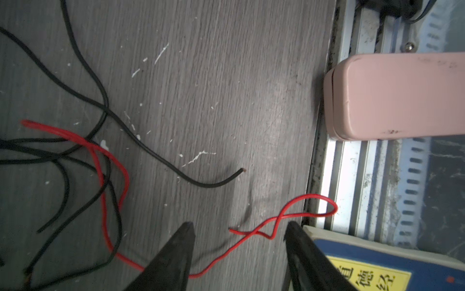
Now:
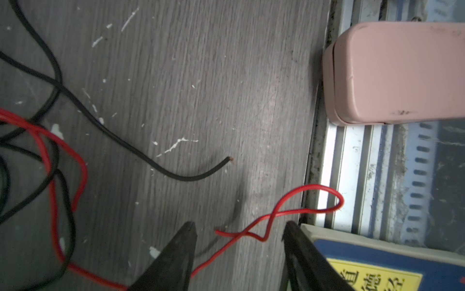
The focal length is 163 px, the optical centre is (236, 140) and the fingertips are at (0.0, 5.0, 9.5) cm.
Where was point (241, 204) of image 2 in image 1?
[251, 207]
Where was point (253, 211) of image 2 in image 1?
[262, 214]
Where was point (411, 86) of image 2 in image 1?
[401, 108]
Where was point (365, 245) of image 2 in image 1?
[359, 245]
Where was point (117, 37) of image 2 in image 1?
[151, 68]
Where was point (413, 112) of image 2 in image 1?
[402, 131]
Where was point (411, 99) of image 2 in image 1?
[400, 120]
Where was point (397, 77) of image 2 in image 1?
[388, 101]
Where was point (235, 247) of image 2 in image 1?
[246, 243]
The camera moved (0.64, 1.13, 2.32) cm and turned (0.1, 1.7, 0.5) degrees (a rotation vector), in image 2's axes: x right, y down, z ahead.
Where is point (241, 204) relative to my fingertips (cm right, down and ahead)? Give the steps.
Same point in image 1: (251, 207)
Lens distortion: small
Corrected for the turn = (251, 207) rotated by (-0.1, -1.7, -0.5) degrees = (247, 207)
Parallax in x = 247 − 241 = 6 px, too small to triangulate
Estimated depth ≈ 13.4 cm
Right of the camera ≈ 0.4 cm
Down from the camera ≈ 4.9 cm
From the fingertips = (right, down, depth) − fingertips = (0.4, 4.9, 13.4) − (0.0, 5.0, 9.5) = (0.4, -0.1, 3.9) cm
Would the fingertips close on that exact spot? no
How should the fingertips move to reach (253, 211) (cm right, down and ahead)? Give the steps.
Same point in image 1: (262, 214)
Lens distortion: small
Corrected for the turn = (262, 214) rotated by (-0.1, -1.7, -0.5) degrees = (258, 214)
Parallax in x = 258 − 253 = 5 px, too small to triangulate
Estimated depth ≈ 13.6 cm
Right of the camera ≈ 1.4 cm
Down from the camera ≈ 5.6 cm
From the fingertips = (right, down, depth) − fingertips = (1.4, 5.6, 13.6) − (0.0, 5.0, 9.5) = (1.4, 0.6, 4.1) cm
Would the fingertips close on that exact spot? no
